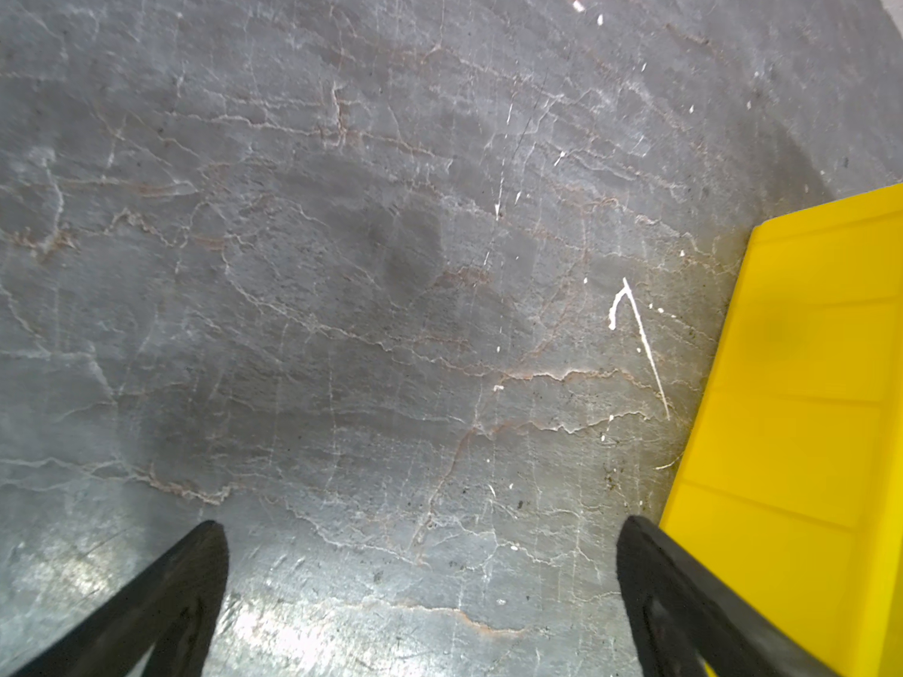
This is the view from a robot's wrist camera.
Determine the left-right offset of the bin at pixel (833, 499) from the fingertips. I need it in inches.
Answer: right 5.8 inches
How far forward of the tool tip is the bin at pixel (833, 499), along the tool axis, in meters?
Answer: 0.038 meters
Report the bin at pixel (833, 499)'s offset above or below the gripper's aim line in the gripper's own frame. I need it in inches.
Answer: down 1.1 inches
